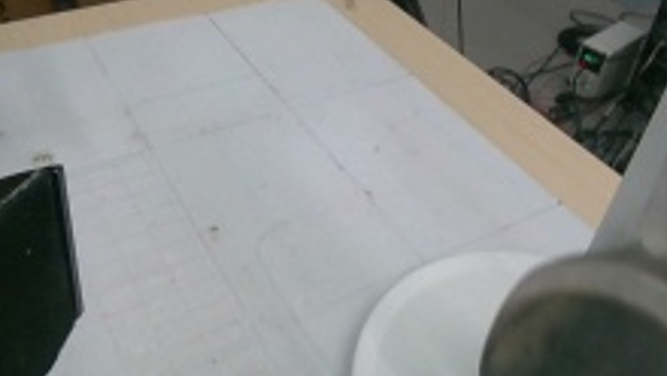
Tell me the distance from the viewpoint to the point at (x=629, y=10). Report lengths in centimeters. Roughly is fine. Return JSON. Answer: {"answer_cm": 227}
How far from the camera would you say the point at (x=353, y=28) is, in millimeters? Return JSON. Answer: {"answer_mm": 689}
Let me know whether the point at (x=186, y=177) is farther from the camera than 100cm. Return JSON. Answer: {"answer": false}
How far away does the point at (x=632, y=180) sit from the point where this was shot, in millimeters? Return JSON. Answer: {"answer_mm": 274}
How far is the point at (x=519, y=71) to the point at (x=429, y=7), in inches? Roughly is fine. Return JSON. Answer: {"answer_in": 17}
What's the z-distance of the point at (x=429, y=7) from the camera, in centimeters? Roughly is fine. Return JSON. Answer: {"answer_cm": 218}
